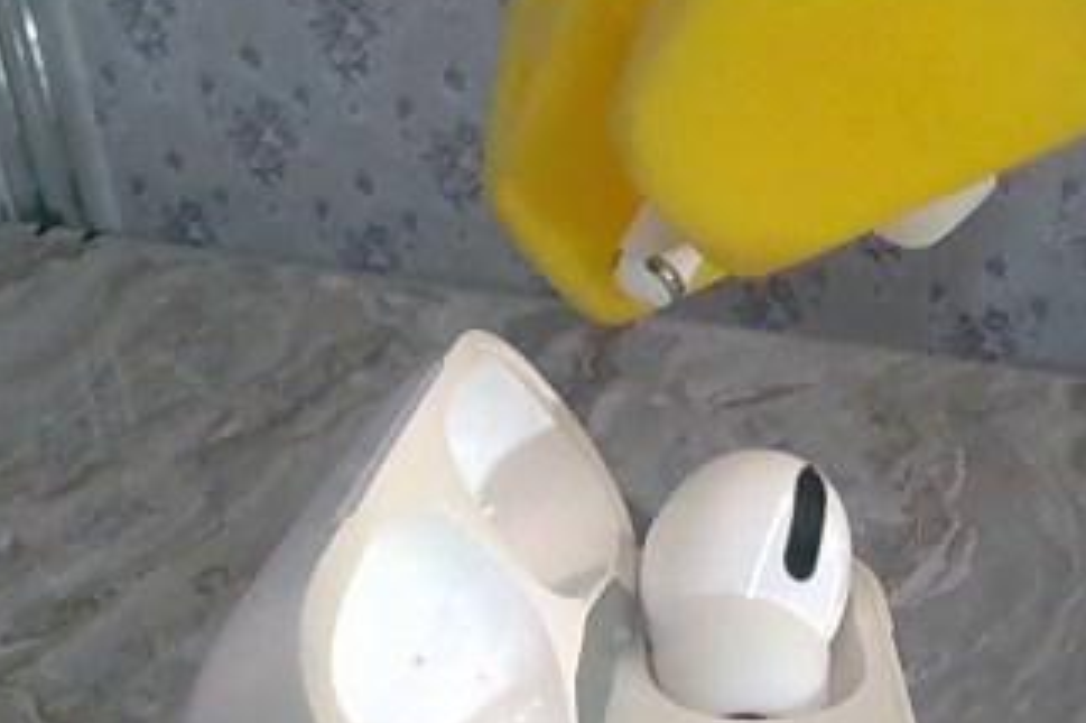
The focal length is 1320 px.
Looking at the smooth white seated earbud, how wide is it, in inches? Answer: About 0.5 inches.
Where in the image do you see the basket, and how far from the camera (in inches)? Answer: No basket in view, so I can't say.
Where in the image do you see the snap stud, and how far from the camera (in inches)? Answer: I can't spot any snap stud.
